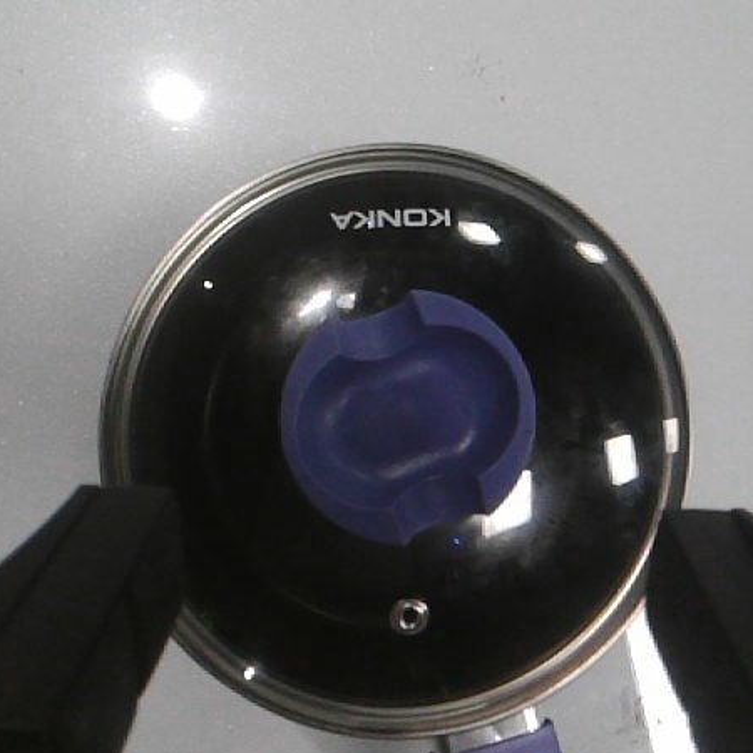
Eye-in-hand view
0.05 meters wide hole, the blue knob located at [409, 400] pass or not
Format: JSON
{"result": false}
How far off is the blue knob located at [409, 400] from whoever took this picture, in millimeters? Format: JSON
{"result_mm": 198}
